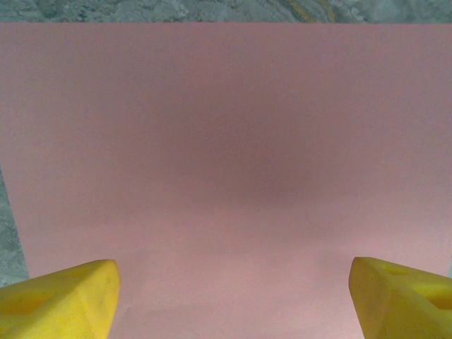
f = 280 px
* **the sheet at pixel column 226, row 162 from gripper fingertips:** 42 mm
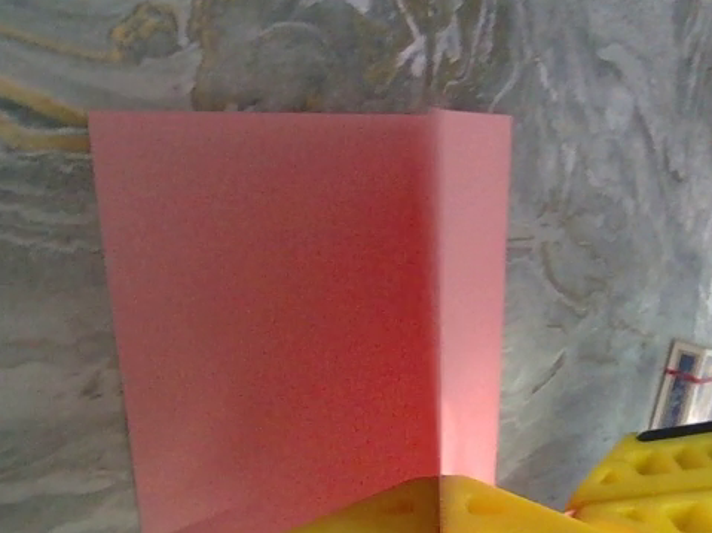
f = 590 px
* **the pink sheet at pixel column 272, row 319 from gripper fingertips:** 40 mm
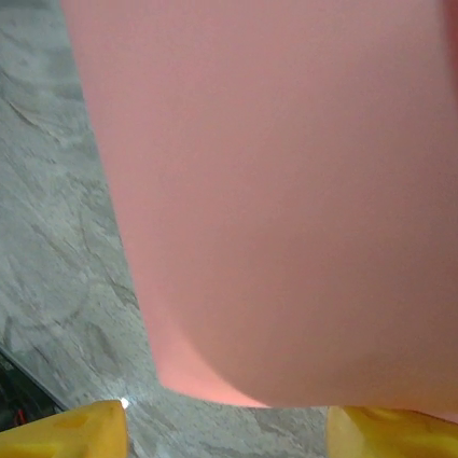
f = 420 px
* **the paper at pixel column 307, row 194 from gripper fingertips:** 52 mm
